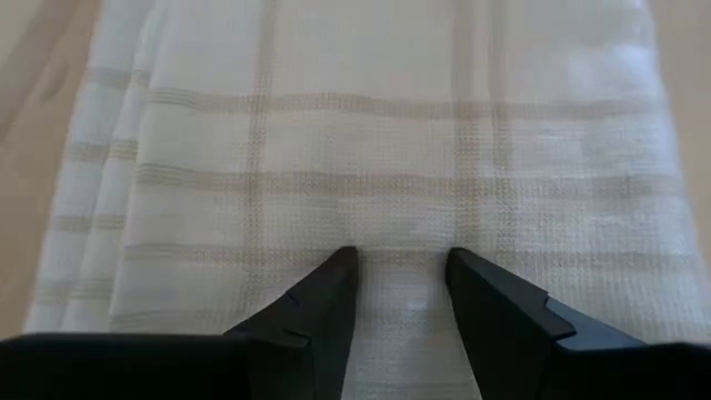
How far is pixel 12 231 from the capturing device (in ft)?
0.33

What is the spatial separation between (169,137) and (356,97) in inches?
2.32

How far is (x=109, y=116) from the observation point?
112 mm

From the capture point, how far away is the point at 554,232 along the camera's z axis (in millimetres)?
104

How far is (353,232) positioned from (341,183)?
0.01 meters

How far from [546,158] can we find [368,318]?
73 millimetres

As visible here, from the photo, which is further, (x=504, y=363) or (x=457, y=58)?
(x=457, y=58)

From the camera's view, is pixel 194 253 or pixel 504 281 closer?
pixel 504 281

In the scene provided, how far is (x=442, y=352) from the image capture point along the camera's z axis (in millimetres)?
99

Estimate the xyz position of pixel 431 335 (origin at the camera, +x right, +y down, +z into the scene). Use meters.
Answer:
(0.020, 0.037, 0.100)

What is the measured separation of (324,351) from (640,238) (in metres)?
0.10

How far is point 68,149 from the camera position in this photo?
0.351 feet

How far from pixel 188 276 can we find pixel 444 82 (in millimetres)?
97

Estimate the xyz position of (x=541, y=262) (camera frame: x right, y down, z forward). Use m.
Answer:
(0.052, 0.017, 0.102)

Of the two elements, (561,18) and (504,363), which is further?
(561,18)

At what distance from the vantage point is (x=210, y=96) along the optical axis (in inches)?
4.49

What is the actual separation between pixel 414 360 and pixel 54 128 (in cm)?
12.7

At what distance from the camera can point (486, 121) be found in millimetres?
112

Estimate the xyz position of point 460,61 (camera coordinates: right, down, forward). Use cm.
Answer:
(3.3, -4.6, 11.5)

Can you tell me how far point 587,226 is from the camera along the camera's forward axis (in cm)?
10.5

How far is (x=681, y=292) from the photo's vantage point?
100 mm
